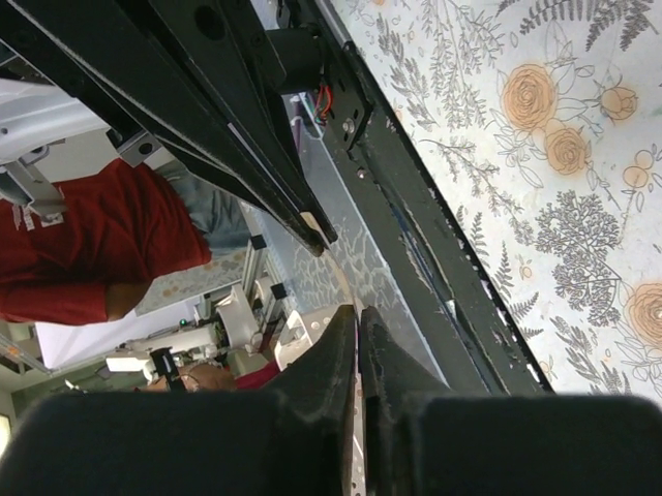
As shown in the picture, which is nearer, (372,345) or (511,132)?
(372,345)

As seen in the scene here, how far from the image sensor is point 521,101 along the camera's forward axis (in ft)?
0.885

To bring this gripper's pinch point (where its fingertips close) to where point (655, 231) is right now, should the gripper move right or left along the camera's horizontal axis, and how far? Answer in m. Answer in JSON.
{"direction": "right", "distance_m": 0.158}

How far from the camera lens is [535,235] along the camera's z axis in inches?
11.41

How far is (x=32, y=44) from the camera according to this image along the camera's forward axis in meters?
0.139

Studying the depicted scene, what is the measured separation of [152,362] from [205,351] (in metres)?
0.121

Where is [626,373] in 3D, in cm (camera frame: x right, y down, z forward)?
(17.9, 7.6, 25.7)

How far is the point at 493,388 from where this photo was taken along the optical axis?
0.373 meters

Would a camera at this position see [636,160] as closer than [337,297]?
Yes

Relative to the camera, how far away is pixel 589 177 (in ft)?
0.801

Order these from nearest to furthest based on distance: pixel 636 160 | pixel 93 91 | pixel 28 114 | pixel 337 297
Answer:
pixel 93 91 → pixel 636 160 → pixel 28 114 → pixel 337 297

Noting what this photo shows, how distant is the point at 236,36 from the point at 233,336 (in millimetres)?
980

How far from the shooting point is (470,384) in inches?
15.69

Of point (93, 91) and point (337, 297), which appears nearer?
point (93, 91)

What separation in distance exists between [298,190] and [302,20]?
1.261 ft

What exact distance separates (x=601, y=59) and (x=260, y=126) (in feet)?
0.611

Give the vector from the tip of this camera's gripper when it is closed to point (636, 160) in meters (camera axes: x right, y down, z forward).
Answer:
(0.147, -0.065, 0.069)

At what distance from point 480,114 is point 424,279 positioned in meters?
0.166

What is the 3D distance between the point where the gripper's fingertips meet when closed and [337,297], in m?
0.481

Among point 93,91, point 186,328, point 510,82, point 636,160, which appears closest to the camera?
point 93,91

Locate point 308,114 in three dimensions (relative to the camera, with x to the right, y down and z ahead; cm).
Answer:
(-2.5, -15.8, 53.4)

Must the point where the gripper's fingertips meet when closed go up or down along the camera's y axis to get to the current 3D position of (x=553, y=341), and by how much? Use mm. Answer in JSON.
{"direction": "down", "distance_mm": 45}

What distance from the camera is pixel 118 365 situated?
958mm

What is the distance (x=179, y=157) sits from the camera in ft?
0.623

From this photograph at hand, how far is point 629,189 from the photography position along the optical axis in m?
0.225

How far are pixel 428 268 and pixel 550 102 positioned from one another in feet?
0.633

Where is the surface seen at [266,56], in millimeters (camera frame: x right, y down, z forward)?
(-26, -79, 186)
